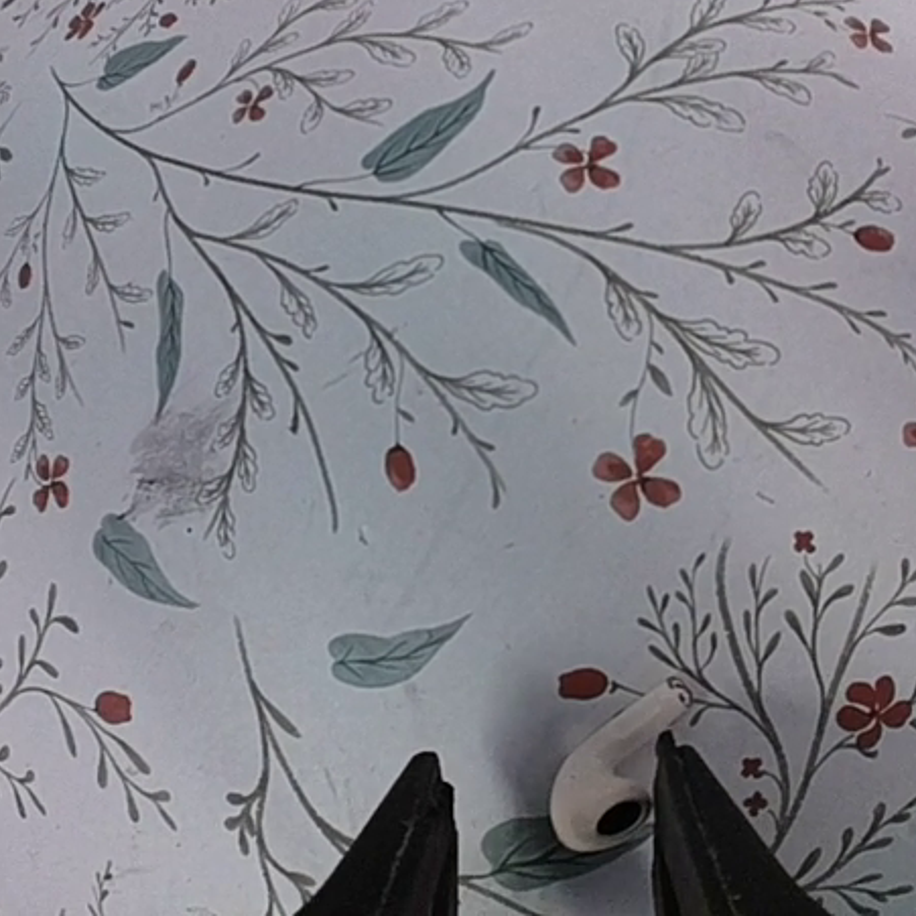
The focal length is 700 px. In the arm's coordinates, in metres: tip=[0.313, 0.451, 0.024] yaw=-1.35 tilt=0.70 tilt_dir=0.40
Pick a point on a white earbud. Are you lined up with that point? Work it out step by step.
White earbud: pixel (602, 805)
Going straight down, the gripper lands at: (562, 761)
Error right in the picture: about 0.007 m
Error up in the picture: about -0.007 m
Picture right, in the arm's axes = (cos(yaw), sin(yaw)) = (cos(-1.35), sin(-1.35)) = (0.219, -0.976)
Picture up, in the arm's axes = (-sin(yaw), cos(yaw)) = (0.976, 0.219)
Move = error right * picture right + error up * picture up = 0.007 * (0.219, -0.976) + (-0.007) * (0.976, 0.219) = (-0.005, -0.008) m
Target = tip + move = (0.313, 0.451) + (-0.005, -0.008) = (0.308, 0.443) m
Length of the move = sqrt((-0.005)^2 + (-0.008)^2) = 0.009 m
Lined up (within 0.02 m)? 0.009 < 0.02, so yes
